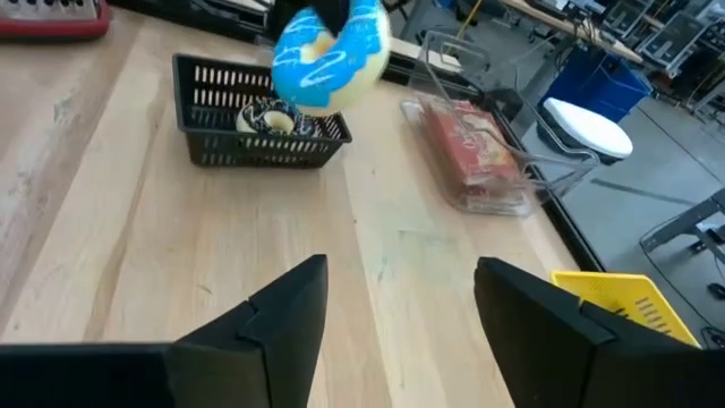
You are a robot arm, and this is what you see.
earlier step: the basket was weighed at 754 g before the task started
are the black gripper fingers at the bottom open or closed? they're open, with a wide gap between them.
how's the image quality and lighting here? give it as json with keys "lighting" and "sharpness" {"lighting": "bright", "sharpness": "a bit soft"}
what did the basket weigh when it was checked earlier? it weighed 754 g.
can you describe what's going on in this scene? a blue-iced toy doughnut is being held up over a wooden table, near a black plastic basket with a dark-iced doughnut in it. a clear container with a red package sits to the right, and a yellow basket is partly in view at the right edge. behind the table there's a grey floor with a white-topped stool, a blue bin and other workshop-looking clutter.
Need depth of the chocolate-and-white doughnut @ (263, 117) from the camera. Roughly 36.3 cm
